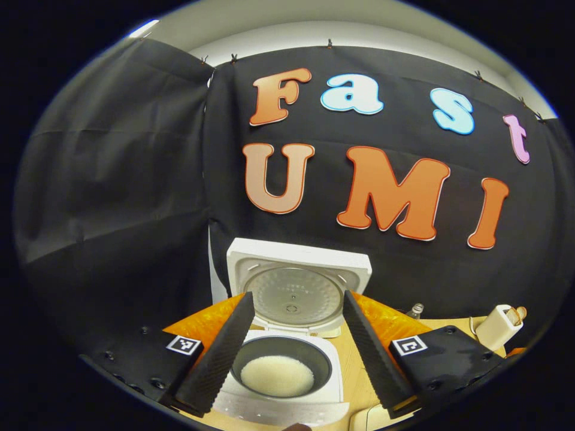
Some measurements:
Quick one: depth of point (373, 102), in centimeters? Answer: 52.0 cm
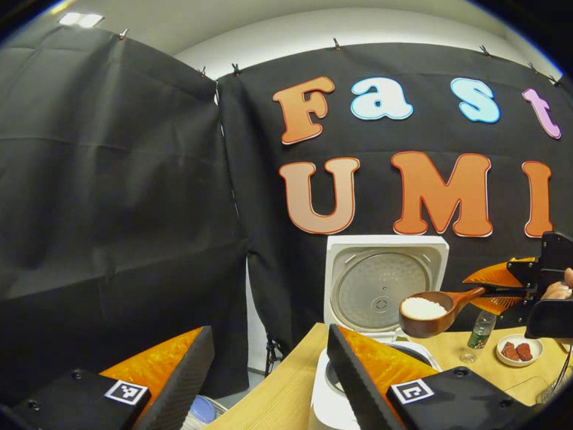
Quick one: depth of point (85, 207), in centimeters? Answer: 43.5 cm
